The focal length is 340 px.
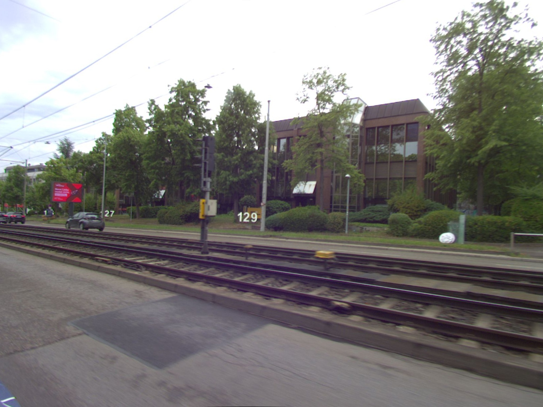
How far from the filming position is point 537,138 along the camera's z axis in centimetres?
2018

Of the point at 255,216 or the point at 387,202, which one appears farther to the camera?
the point at 255,216

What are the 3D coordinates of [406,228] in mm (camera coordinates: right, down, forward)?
(8415, 1497, 21893)

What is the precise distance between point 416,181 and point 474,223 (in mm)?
10771

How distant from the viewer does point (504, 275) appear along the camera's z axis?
8.15m

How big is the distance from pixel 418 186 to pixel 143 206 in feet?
131

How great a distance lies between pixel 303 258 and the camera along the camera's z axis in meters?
11.1

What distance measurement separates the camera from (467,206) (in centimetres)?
5050

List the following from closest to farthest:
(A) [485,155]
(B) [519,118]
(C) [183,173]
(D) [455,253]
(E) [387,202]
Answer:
(D) [455,253]
(A) [485,155]
(B) [519,118]
(E) [387,202]
(C) [183,173]

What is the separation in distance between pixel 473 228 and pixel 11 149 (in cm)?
3692

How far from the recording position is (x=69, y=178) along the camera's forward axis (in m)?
51.5

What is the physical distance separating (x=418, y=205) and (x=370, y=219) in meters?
3.77

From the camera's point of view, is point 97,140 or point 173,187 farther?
point 97,140

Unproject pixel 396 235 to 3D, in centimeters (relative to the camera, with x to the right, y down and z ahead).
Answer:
(788, 199, 2213)

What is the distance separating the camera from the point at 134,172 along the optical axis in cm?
3981

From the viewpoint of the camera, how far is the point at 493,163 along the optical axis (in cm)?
2131

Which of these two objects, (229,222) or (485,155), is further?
(229,222)

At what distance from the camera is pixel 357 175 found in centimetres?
2670

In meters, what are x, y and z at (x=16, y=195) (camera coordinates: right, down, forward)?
(-48.00, -1.50, 60.55)

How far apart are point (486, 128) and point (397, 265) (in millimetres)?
18764

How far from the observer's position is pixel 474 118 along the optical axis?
867 inches

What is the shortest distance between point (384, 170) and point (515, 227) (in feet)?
45.1

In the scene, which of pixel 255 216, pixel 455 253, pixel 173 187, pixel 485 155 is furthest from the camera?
pixel 173 187
